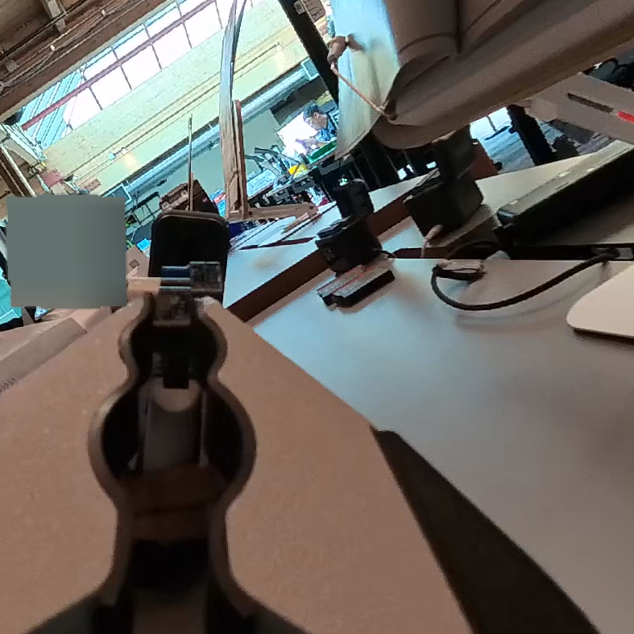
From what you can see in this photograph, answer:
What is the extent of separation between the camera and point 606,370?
30.7 centimetres

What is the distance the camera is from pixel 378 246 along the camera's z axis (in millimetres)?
801

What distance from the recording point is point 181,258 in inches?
14.43

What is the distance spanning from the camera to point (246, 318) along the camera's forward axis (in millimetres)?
911
